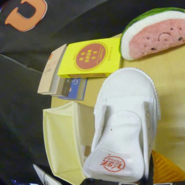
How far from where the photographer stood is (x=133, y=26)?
0.296m

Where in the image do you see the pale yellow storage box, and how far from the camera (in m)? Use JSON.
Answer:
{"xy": [63, 140], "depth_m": 0.433}

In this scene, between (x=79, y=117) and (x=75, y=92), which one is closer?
(x=79, y=117)

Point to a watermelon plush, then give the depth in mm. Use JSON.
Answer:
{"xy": [160, 34], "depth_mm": 266}

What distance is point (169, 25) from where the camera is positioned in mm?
239

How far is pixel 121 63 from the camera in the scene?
42.7 centimetres

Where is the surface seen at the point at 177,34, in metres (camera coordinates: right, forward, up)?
(0.213, 0.246, 0.197)

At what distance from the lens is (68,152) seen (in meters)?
0.429

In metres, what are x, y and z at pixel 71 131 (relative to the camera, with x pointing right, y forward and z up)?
(-0.100, 0.471, -0.172)

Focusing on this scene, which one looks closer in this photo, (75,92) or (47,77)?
(75,92)

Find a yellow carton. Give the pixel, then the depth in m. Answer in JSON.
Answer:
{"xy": [91, 57], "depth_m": 0.458}

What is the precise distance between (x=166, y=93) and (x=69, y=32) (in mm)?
626

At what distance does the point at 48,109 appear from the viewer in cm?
39.5

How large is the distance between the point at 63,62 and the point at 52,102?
33.6 centimetres

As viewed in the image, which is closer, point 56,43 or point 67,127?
point 67,127

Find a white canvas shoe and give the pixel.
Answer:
[126, 121]

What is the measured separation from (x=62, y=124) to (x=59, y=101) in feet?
0.841

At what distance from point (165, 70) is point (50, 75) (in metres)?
0.502

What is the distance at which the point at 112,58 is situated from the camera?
421mm

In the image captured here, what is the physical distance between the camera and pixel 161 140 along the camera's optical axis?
0.262 metres

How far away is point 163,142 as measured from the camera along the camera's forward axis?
0.840 ft
